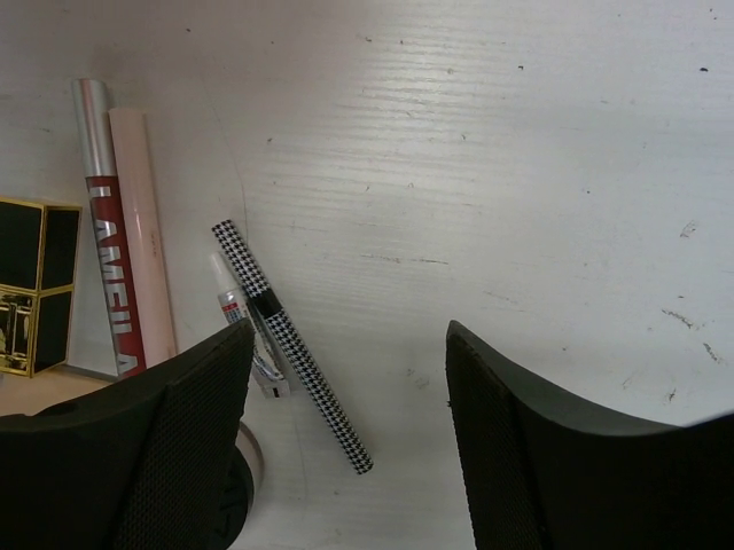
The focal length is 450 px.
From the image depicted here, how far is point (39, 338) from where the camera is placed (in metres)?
0.188

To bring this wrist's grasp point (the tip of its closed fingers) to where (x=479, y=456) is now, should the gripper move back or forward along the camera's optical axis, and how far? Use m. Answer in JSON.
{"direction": "back", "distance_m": 0.046}

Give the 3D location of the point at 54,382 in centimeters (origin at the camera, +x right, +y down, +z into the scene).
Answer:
(-14.1, 4.5, 19.9)

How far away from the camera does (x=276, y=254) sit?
0.653 ft

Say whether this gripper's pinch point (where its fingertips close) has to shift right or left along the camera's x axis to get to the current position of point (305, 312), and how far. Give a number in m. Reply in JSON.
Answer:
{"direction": "left", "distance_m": 0.021}

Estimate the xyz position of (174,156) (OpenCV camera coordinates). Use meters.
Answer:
(-0.084, -0.055, 0.194)

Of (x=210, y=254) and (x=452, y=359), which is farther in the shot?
(x=210, y=254)

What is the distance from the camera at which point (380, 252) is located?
198mm

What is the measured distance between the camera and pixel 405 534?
215 millimetres

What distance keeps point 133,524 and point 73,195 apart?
0.172 meters

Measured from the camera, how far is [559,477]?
62 millimetres

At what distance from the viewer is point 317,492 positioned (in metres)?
0.213

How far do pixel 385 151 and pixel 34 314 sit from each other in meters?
0.162

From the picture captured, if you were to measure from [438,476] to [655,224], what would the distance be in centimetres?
15.0

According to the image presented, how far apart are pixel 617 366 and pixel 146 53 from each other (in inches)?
9.78

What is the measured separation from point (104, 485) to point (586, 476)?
0.221ft

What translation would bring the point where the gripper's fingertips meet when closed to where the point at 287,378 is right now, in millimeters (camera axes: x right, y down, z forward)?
(-30, 28, 57)

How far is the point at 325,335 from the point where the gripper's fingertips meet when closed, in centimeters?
5.6

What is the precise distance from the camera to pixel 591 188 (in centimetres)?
19.2

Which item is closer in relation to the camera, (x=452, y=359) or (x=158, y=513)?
(x=158, y=513)

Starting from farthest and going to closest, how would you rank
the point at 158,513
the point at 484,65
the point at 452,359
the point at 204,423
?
the point at 484,65
the point at 452,359
the point at 204,423
the point at 158,513

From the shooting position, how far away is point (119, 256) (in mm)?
191

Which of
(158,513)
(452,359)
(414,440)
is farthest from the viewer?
(414,440)

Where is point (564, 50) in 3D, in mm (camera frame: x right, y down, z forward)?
(82, -96, 185)

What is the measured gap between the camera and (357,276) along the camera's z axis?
0.655 ft

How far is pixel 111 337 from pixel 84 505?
0.162 meters
